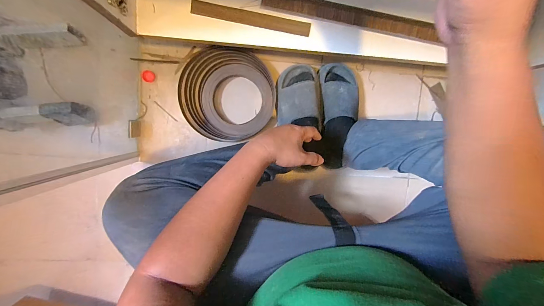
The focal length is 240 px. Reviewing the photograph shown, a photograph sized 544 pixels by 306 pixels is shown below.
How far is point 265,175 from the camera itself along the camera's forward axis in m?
0.536

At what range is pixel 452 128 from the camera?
0.824ft

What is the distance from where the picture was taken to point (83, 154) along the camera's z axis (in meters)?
0.743

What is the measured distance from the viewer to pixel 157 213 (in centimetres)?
37.5

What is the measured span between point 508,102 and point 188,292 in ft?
1.288

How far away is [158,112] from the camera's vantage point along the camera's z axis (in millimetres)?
644

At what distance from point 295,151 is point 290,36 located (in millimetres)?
295

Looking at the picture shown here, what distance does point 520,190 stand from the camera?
23.1cm

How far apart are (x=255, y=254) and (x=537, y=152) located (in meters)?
0.357

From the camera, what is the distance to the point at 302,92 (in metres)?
0.584

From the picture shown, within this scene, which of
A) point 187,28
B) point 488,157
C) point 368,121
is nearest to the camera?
point 488,157

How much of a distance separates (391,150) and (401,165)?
3.8 cm

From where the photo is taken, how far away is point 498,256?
0.783 feet

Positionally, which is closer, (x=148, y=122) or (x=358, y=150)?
(x=358, y=150)

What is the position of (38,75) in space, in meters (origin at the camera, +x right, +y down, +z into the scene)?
(-0.608, -0.202, 0.624)

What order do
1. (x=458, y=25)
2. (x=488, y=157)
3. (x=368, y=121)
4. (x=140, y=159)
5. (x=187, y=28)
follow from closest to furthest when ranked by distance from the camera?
(x=458, y=25)
(x=488, y=157)
(x=187, y=28)
(x=368, y=121)
(x=140, y=159)

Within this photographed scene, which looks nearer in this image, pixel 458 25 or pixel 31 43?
pixel 458 25

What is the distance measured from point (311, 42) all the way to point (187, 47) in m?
0.328

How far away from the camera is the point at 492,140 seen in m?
0.228

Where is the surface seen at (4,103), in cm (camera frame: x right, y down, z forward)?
(-63.9, -11.9, 57.2)

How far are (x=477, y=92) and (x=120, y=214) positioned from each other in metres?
0.481

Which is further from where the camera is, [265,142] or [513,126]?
[265,142]

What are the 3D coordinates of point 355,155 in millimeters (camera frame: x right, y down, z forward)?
(201, 7, 575)
